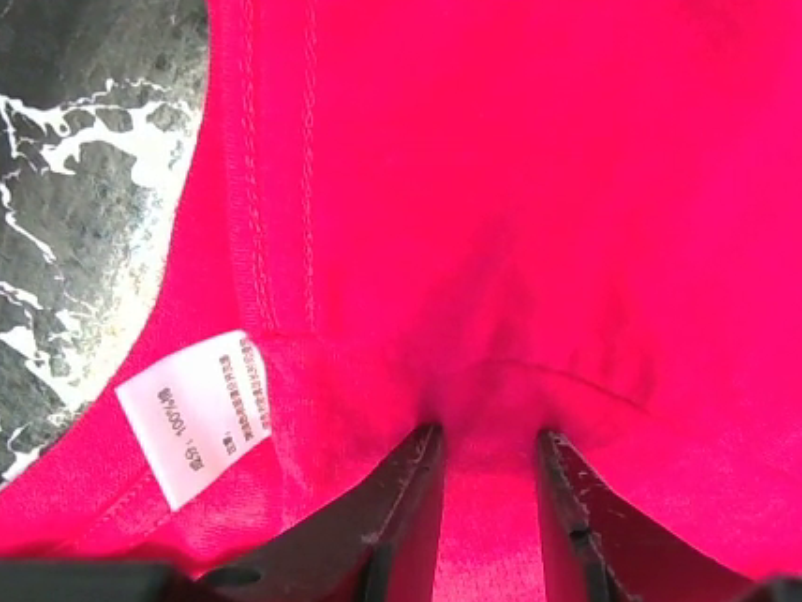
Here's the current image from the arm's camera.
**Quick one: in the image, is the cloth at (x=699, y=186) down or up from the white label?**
up

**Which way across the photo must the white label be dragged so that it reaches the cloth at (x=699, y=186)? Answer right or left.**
right

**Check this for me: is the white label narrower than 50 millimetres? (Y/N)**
Y

